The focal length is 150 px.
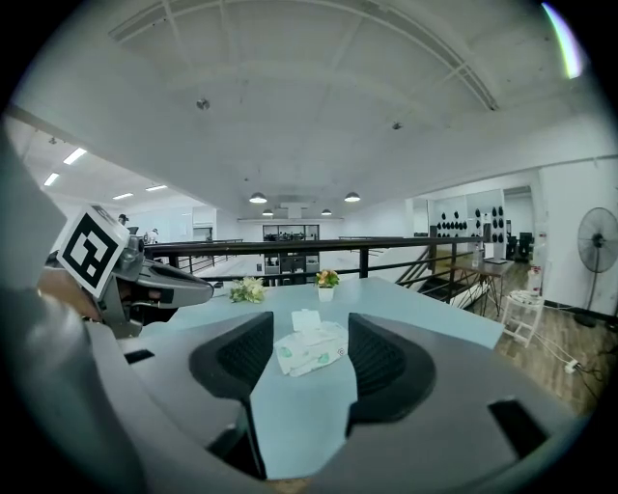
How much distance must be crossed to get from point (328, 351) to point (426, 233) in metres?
5.16

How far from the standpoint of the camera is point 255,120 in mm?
2230

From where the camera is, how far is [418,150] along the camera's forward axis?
8.742ft

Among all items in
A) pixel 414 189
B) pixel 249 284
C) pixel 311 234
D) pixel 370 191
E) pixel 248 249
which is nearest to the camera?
pixel 249 284

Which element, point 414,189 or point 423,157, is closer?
point 423,157

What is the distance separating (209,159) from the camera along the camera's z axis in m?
3.00

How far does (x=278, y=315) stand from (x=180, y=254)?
0.83 m

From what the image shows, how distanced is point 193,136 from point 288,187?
3655mm

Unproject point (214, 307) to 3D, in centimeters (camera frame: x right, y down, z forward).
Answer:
(-40.2, 26.7, 52.0)

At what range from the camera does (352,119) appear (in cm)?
234.8

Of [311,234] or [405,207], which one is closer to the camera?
[405,207]

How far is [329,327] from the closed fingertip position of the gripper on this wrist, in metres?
0.32

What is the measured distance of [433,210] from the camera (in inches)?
154.43

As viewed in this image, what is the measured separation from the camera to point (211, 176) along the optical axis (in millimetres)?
3500

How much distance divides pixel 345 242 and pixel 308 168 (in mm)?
4005

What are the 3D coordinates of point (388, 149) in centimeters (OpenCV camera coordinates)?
(207.3, -252.3, 318.2)

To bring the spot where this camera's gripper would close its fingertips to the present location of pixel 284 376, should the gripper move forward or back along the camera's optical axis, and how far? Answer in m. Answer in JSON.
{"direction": "forward", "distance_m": 0.132}

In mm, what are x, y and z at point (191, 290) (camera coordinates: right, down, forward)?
(-146, 58, 145)

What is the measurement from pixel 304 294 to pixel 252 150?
3838 mm

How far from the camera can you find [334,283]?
24.25 inches

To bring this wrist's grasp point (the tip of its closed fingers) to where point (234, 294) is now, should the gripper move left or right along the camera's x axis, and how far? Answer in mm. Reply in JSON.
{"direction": "left", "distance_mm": 337}

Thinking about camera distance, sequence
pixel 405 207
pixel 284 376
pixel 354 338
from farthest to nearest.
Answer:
pixel 405 207 → pixel 284 376 → pixel 354 338

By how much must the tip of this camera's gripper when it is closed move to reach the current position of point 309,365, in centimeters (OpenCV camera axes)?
(0.5, 19.9, 14.4)

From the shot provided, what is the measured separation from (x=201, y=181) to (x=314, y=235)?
5170 mm

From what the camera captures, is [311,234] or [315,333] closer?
[315,333]

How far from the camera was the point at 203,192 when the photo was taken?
3424mm

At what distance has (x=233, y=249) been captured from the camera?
849 mm
